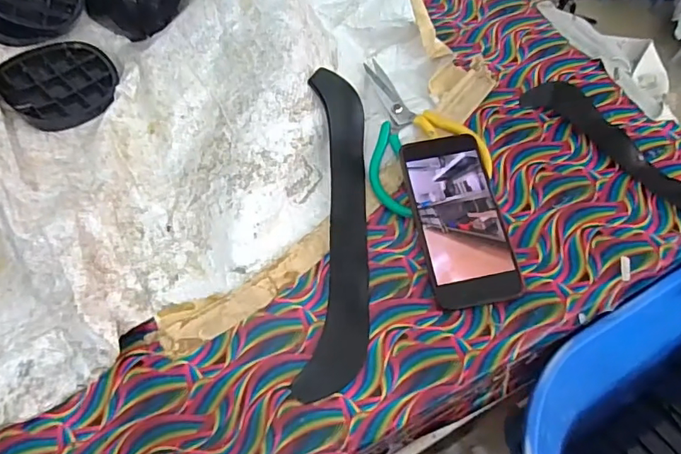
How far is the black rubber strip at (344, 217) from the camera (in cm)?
43.6
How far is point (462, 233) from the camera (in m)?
0.444
